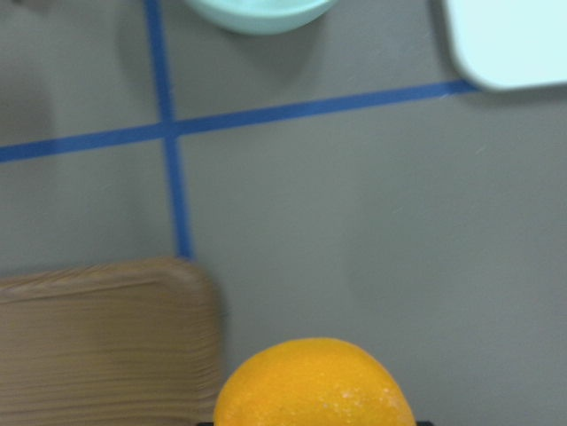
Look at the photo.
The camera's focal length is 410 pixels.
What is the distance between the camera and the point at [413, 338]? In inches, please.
11.4 inches
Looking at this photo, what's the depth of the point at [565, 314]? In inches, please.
11.9 inches
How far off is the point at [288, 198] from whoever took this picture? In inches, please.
11.4 inches
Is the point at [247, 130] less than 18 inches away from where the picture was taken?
yes
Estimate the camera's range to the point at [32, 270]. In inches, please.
10.6 inches
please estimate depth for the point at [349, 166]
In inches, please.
11.6 inches
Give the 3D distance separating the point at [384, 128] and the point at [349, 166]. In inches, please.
1.5 inches
